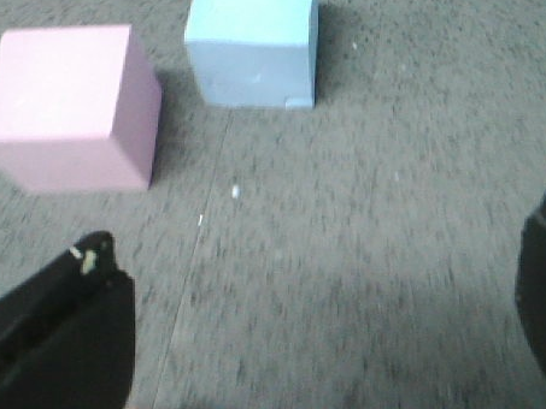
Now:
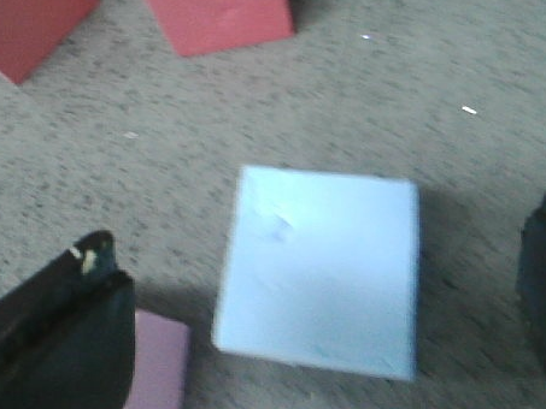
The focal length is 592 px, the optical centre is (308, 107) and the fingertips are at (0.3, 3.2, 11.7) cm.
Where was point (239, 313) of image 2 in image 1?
[199, 21]
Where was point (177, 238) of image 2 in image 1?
[153, 43]
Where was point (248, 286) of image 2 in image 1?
[205, 11]
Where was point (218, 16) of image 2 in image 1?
out of view
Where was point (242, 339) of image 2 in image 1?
[201, 35]
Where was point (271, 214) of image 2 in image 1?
out of view
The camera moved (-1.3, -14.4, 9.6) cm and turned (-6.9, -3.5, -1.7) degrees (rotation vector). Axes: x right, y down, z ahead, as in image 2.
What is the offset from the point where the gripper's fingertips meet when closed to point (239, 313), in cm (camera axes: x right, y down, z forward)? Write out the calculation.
Same point in image 1: (199, 21)
Lens distortion: small
With the camera's turn undone = (199, 21) rotated by (6.9, 3.5, 1.7) degrees = (237, -55)
Disparity in y = -55 - 313 = -368 px
Pixels from centre = -55 - 107 = -162 px
Depth = (focal length * move down - pixels from centre * move ahead) / disparity = (592 * (-14.4) - (-162) * 9.6) / (-368) = (-8524.8 - (-1555.2)) / (-368) = -6969.6 / (-368) = 18.9 cm
Right of the camera = (x - centre x) * depth / focal length = (239 - 308) * 18.9 / 592 = -2.2 cm
Down from the camera = (y - centre y) * depth / focal length = (313 - 107) * 18.9 / 592 = 6.6 cm
Offset = (right, down, depth) - fingertips = (-2.2, 6.6, 18.9) - (0.3, 3.2, 11.7) = (-2.5, 3.4, 7.2) cm
If I closed now, would that point be between the fingertips? no
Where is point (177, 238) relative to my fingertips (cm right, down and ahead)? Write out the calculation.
Same point in image 1: (153, 43)
Lens distortion: small
With the camera's turn undone = (153, 43) rotated by (6.9, 3.5, 1.7) degrees = (191, -33)
Disparity in y = -33 - 238 = -271 px
Pixels from centre = -33 - 107 = -140 px
Depth = (focal length * move down - pixels from centre * move ahead) / disparity = (592 * (-14.4) - (-140) * 9.6) / (-271) = (-8524.8 - (-1344)) / (-271) = -7180.8 / (-271) = 26.5 cm
Right of the camera = (x - centre x) * depth / focal length = (177 - 308) * 26.5 / 592 = -5.9 cm
Down from the camera = (y - centre y) * depth / focal length = (238 - 107) * 26.5 / 592 = 5.9 cm
Offset = (right, down, depth) - fingertips = (-5.9, 5.9, 26.5) - (0.3, 3.2, 11.7) = (-6.2, 2.7, 14.8) cm
If I closed now, would that point be between the fingertips? no
